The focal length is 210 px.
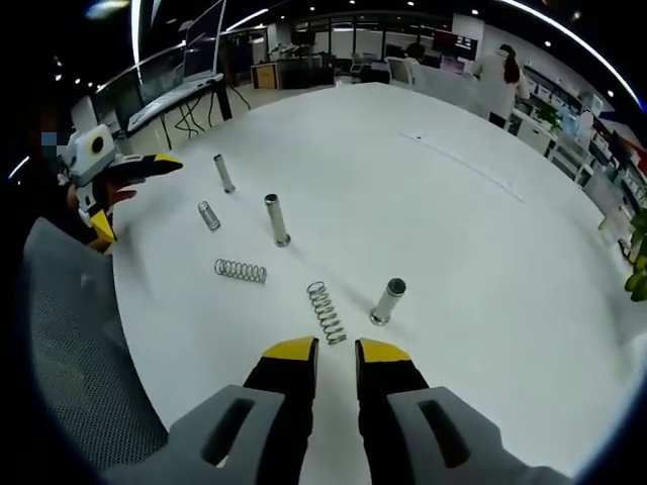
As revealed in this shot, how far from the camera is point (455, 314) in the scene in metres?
0.16

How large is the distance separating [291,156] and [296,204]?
12.6 centimetres

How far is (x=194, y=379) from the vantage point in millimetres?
127

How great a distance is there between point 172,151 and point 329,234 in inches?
20.25

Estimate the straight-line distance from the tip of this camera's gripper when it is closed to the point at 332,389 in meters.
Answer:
0.04

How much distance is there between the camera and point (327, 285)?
185mm

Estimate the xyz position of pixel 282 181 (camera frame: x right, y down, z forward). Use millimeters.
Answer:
(-67, -90, 280)

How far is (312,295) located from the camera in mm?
179

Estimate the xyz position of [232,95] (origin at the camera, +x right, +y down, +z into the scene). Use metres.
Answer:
(-2.519, -3.828, 3.986)

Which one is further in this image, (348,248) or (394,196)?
(394,196)

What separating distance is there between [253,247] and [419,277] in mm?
168

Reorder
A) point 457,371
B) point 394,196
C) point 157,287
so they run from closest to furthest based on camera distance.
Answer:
point 457,371 < point 157,287 < point 394,196

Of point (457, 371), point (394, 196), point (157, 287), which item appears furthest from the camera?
point (394, 196)

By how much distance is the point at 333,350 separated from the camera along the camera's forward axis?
0.495ft

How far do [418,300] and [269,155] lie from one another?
31.4 cm

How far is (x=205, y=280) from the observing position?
187 mm

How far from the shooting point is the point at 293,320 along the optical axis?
6.52 inches

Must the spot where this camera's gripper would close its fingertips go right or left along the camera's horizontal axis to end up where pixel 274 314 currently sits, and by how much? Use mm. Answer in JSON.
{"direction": "left", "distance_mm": 52}

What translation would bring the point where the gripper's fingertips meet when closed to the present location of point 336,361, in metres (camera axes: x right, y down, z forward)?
(0.000, 0.025, 0.020)

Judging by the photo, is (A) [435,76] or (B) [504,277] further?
(A) [435,76]

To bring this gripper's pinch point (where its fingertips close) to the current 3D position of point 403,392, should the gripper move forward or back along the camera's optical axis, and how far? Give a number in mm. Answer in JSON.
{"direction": "back", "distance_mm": 67}

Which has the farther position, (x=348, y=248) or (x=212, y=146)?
(x=212, y=146)

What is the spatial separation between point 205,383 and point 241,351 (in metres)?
0.05

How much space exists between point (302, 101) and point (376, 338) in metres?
0.67

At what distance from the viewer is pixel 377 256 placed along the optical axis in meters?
0.20

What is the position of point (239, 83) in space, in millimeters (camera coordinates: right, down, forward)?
(-2613, -4618, 4319)

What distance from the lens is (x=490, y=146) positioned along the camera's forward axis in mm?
417
